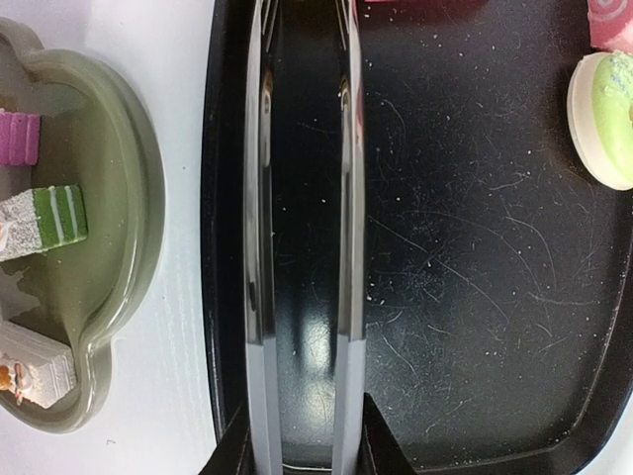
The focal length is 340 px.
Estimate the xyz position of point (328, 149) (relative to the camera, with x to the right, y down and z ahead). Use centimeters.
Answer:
(0.8, -3.7, 13.8)

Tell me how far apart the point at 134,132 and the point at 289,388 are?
141 mm

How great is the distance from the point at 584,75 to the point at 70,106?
0.251 m

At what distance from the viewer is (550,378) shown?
0.496 feet

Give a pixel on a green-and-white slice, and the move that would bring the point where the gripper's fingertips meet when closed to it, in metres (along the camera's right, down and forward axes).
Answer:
(45,223), offset (-0.117, -0.059, 0.026)

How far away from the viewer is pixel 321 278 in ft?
0.485

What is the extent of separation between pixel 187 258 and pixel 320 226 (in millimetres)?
64

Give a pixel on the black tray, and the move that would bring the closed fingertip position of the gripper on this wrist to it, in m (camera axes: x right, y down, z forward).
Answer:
(445, 296), offset (0.063, -0.025, 0.053)

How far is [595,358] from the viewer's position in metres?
0.148

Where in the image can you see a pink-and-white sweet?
(609, 20)

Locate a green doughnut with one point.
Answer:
(605, 119)

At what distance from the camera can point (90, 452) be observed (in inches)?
7.14

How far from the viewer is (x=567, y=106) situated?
0.121 m

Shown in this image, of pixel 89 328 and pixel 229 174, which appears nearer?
pixel 229 174

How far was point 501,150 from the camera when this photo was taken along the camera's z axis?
13.4 centimetres

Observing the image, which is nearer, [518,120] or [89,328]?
[518,120]

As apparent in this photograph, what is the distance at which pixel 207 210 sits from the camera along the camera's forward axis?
0.407 feet

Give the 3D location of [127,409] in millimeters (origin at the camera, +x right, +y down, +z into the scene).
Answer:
(-112, 105, 169)

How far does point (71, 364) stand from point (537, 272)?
26.0 cm

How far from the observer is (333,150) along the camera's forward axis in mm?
138
